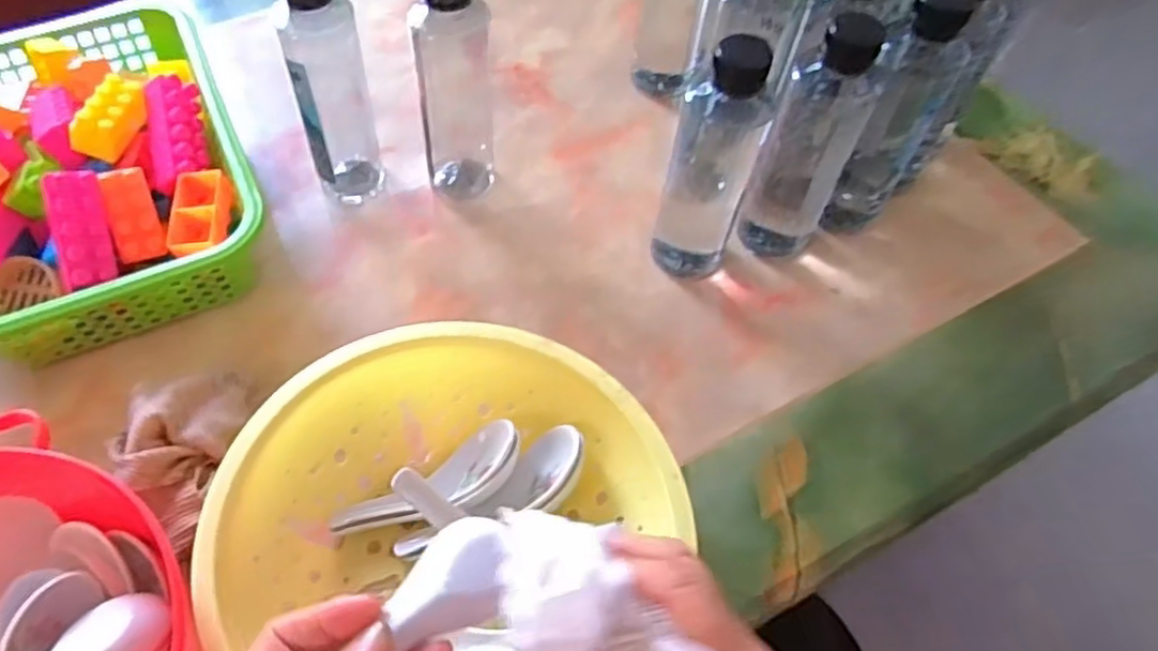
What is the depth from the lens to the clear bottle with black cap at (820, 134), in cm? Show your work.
Edges: (870, 14), (756, 256)
Physical span across the line of sight ≈ 17.9 cm
Span in the image = √((870 − 756)² + (256 − 14)²) = 268 px
Focal length ≈ 740 px
Distance from the camera = focal length × physical span / span in the image = 740 × 17.9 / 268 = 49.4 cm
